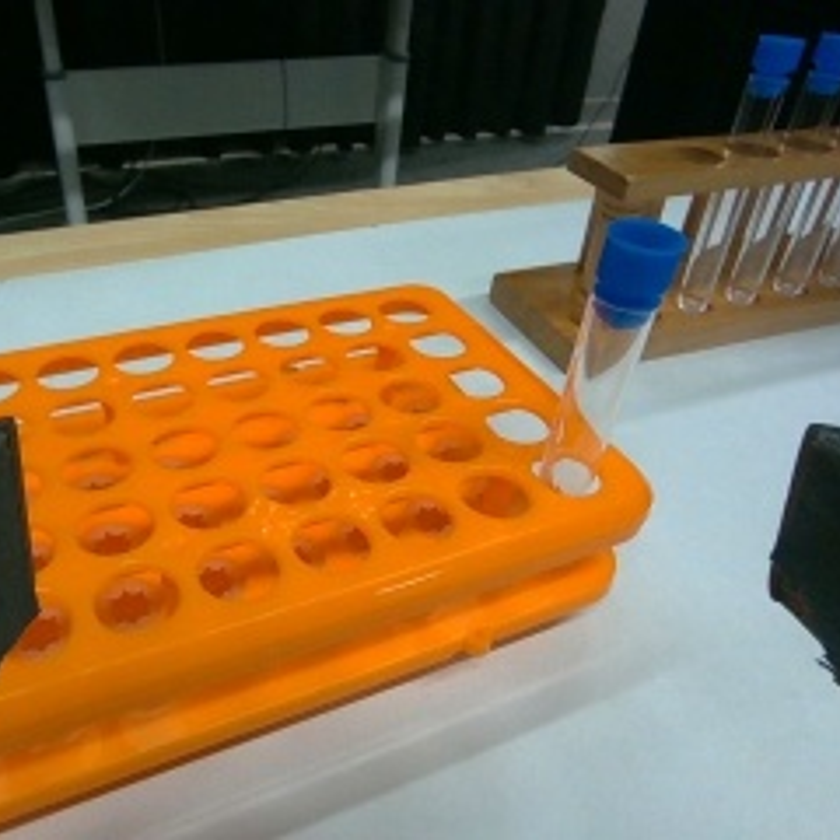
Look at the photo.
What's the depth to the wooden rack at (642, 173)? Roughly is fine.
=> That's 11 in.
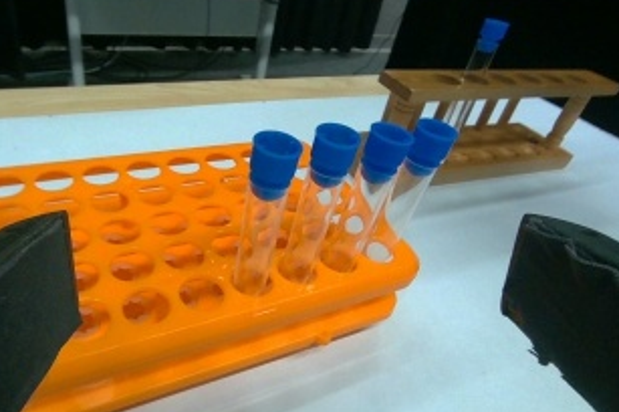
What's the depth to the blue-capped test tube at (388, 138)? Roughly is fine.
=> That's 6 in.
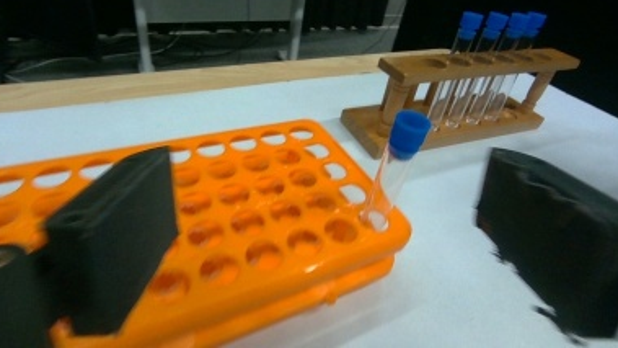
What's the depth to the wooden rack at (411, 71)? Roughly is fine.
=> That's 11 in.
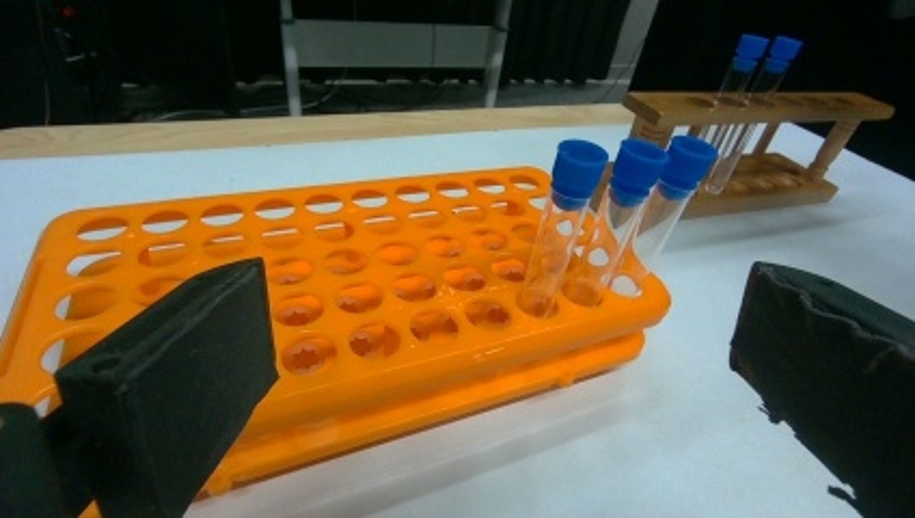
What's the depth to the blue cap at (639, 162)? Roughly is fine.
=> That's 6 in.
